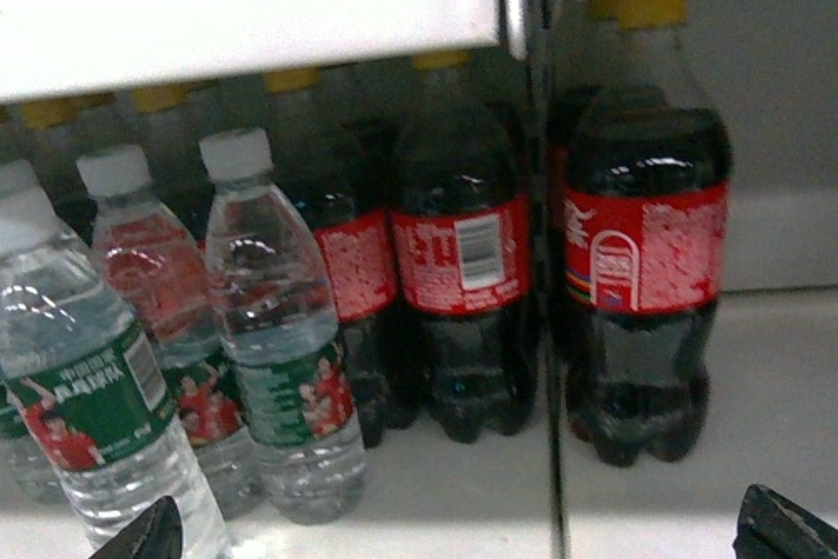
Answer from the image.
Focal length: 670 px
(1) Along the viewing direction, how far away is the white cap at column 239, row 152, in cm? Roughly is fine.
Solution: 31
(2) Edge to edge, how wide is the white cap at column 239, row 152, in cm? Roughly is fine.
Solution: 3
